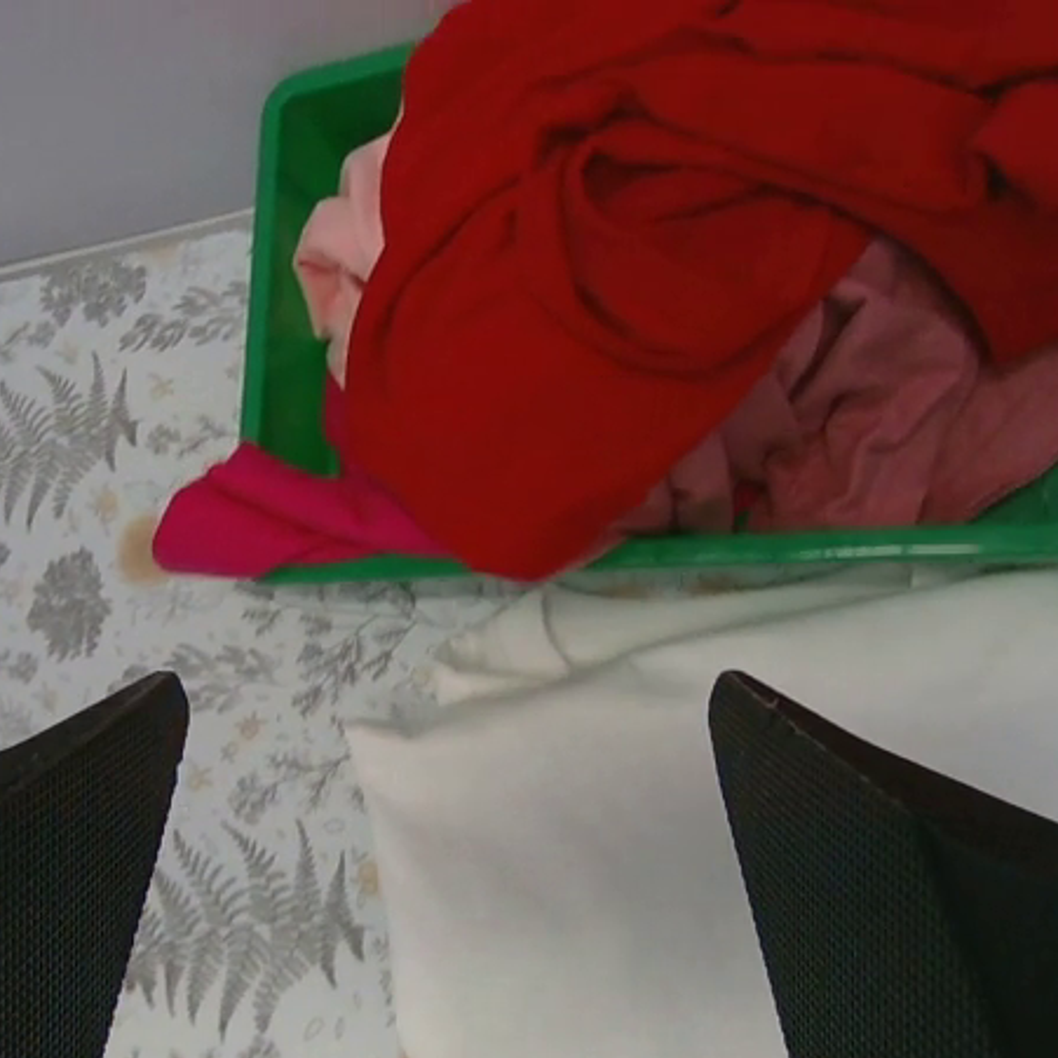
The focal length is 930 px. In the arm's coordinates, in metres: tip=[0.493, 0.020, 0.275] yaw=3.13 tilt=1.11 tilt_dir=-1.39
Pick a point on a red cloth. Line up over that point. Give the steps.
Red cloth: at (632, 188)
Spot straight below the gripper: (667, 736)
Gap right in the image: about 0.015 m, ignoring height (the point only appears left of the landing spot because of the viewpoint)
Gap up in the image: about 0.160 m
Image right, in the arm's axes = (cos(yaw), sin(yaw)) = (cos(3.13), sin(3.13)) = (-1.000, 0.012)
Image up, in the arm's axes = (-sin(yaw), cos(yaw)) = (-0.012, -1.000)
Move = gap right * image right + gap up * image up = 0.015 * (-1.000, 0.012) + 0.160 * (-0.012, -1.000) = (-0.017, -0.160) m
Target = tip + move = (0.493, 0.020) + (-0.017, -0.160) = (0.476, -0.140) m
Length of the move = sqrt((-0.017)^2 + (-0.160)^2) = 0.161 m
Lined up to begin with (within 0.02 m)? 0.161 >= 0.02, so no
